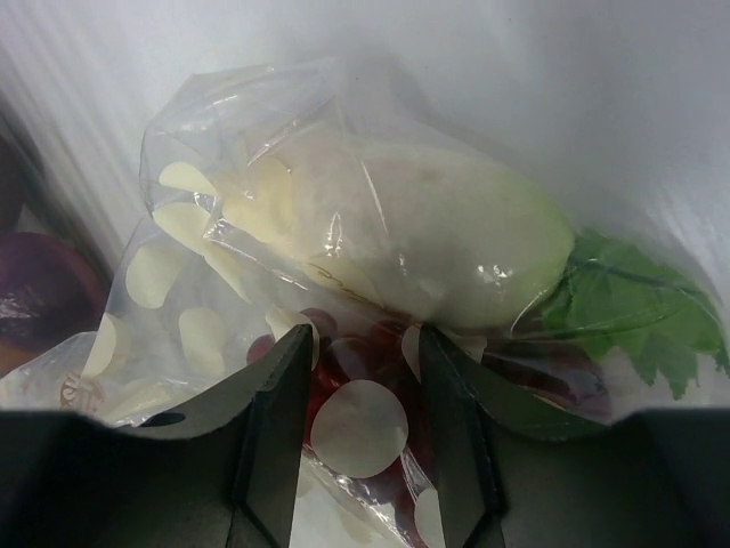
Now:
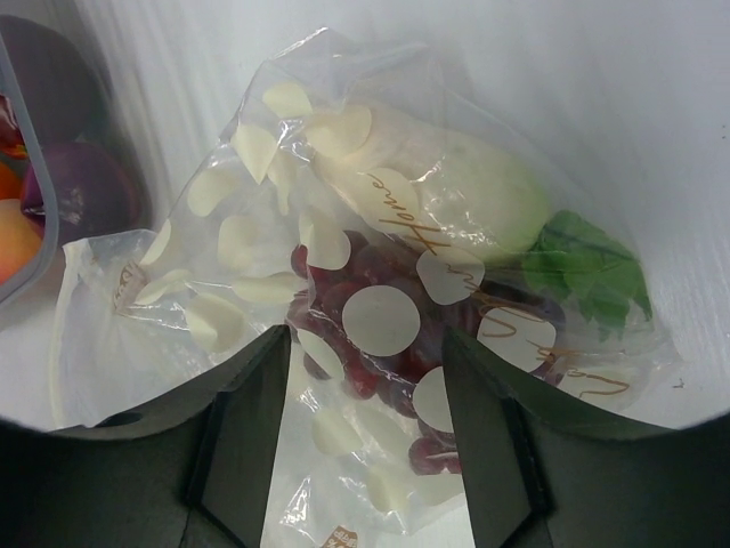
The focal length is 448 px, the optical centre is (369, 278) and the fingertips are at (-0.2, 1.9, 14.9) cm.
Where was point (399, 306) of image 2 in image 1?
[384, 407]
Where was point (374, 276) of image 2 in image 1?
[346, 374]
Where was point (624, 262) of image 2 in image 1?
[688, 298]
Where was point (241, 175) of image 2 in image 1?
[182, 250]
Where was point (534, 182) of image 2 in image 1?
[543, 200]
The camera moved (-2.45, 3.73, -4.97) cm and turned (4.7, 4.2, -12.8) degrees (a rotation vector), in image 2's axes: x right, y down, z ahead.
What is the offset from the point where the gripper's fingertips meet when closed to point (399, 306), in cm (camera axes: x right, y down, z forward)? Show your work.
Match in image 1: (384, 407)
Lens distortion: small
Corrected for the turn = (384, 407) rotated by (-4.7, -4.2, 12.8) degrees = (317, 444)
Parallax in y = 444 - 306 = 138 px
Pixels from centre = 444 - 278 = 166 px
Depth = (focal length * move down - pixels from centre * move ahead) / parallax = (448 * 3.73 - 166 * (-4.97)) / 138 = (1671.04 - (-825.02)) / 138 = 2496.06 / 138 = 18.1 cm
Right of the camera = (x - centre x) * depth / focal length = (399 - 369) * 18.1 / 448 = 1.2 cm
Down from the camera = (y - centre y) * depth / focal length = (306 - 278) * 18.1 / 448 = 1.1 cm
Offset = (right, down, depth) - fingertips = (1.2, 1.1, 18.1) - (-0.2, 1.9, 14.9) = (1.4, -0.8, 3.2) cm
Between the fingers? no
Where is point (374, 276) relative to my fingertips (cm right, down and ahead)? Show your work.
Match in image 1: (346, 374)
Lens distortion: small
Corrected for the turn = (346, 374) rotated by (-4.7, -4.2, 12.8) degrees = (287, 402)
Parallax in y = 402 - 276 = 126 px
Pixels from centre = 402 - 278 = 124 px
Depth = (focal length * move down - pixels from centre * move ahead) / parallax = (448 * 3.73 - 124 * (-4.97)) / 126 = (1671.04 - (-616.28)) / 126 = 2287.32 / 126 = 18.2 cm
Right of the camera = (x - centre x) * depth / focal length = (374 - 369) * 18.2 / 448 = 0.2 cm
Down from the camera = (y - centre y) * depth / focal length = (276 - 278) * 18.2 / 448 = -0.1 cm
Offset = (right, down, depth) - fingertips = (0.2, -0.1, 18.2) - (-0.2, 1.9, 14.9) = (0.4, -2.0, 3.3) cm
Between the fingers? no
